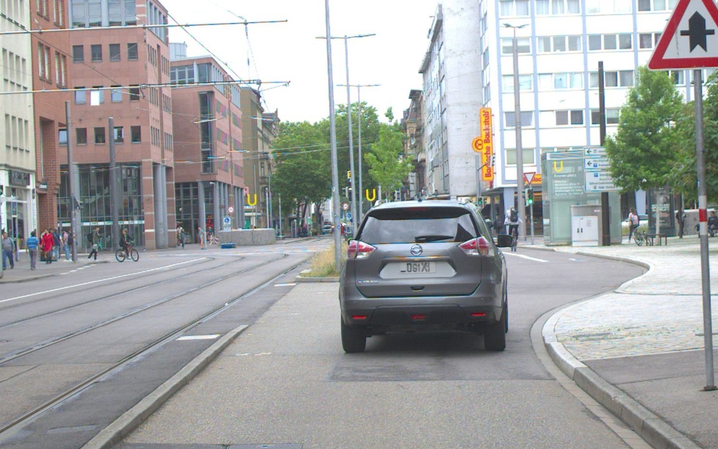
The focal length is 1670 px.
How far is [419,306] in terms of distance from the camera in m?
17.3

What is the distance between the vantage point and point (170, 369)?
16631mm

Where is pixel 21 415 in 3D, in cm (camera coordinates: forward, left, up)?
(1301, 262, -147)

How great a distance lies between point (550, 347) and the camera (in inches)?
762

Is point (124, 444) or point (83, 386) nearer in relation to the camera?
point (124, 444)

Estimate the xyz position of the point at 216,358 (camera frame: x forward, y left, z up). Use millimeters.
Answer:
(17458, 1491, -1388)

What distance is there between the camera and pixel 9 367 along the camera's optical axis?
17.8m

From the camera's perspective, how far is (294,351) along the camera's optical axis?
19.0 meters

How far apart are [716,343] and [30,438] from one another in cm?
822

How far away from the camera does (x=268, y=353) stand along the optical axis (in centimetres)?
1885

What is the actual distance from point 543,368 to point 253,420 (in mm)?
4812

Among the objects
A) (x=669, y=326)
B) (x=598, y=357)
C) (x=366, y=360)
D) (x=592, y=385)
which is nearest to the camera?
(x=592, y=385)

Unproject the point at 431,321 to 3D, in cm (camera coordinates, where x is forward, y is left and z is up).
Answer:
(1730, -75, -100)

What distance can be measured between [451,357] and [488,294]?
3.11 ft

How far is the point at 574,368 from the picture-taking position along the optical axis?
16.3 metres

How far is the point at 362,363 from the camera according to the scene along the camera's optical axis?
17.5 metres

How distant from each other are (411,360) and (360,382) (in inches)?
84.9

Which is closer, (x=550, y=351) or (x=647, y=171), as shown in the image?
(x=550, y=351)

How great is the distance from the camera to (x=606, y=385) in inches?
560

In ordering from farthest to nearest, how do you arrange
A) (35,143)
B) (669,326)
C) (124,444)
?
(35,143) → (669,326) → (124,444)

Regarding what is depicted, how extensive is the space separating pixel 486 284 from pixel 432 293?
564 mm

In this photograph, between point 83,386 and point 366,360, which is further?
point 366,360

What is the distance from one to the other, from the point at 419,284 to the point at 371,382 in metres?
1.94
